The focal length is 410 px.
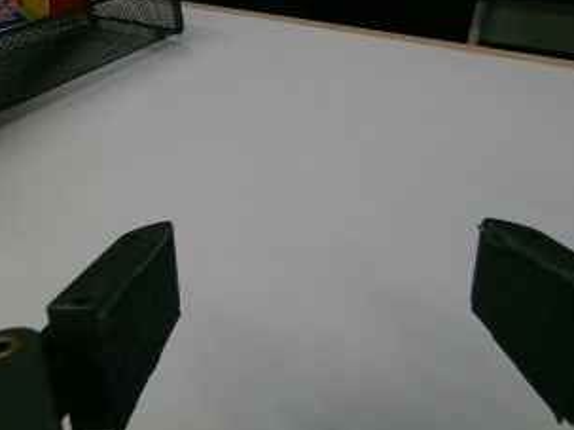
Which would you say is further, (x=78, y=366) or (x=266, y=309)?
(x=266, y=309)

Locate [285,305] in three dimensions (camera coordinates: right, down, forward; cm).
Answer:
(-0.1, 4.0, 18.3)

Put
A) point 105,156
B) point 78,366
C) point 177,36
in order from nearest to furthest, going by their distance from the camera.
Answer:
point 78,366, point 105,156, point 177,36

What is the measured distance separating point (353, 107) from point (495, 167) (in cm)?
11.0

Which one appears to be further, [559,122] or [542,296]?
[559,122]

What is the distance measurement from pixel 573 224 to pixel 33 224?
28.1cm

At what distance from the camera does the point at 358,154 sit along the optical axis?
25.9 centimetres

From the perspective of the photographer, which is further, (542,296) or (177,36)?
(177,36)

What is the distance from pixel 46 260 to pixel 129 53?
24.8 centimetres

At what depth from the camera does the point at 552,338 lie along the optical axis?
0.073m

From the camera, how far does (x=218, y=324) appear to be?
177mm

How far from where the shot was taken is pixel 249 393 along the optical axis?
15.4cm

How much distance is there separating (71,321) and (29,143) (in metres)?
0.271

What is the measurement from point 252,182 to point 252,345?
0.339 feet

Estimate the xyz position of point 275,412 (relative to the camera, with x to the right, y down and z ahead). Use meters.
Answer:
(-0.004, 0.072, 0.149)

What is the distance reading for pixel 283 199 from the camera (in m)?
0.231

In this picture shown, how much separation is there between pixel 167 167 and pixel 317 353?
152mm

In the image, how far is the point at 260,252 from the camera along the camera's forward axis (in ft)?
0.663

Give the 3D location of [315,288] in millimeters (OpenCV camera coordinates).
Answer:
(13, 34, 188)

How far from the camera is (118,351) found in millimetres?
69

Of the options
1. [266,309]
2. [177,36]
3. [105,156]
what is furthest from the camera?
[177,36]

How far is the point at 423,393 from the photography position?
151 mm

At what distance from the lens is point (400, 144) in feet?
0.871
